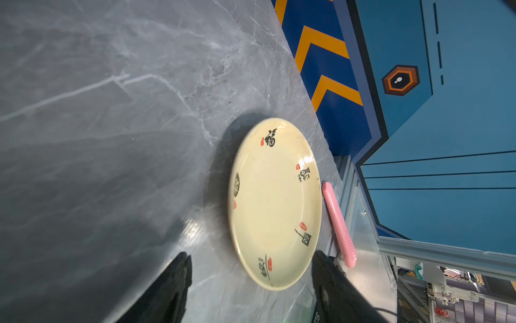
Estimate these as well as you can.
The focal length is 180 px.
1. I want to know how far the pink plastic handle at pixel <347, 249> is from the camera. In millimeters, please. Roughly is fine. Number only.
293
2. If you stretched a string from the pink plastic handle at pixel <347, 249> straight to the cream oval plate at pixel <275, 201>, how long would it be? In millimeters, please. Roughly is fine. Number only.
191
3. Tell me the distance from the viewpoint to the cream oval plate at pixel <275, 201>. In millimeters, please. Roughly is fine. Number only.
192
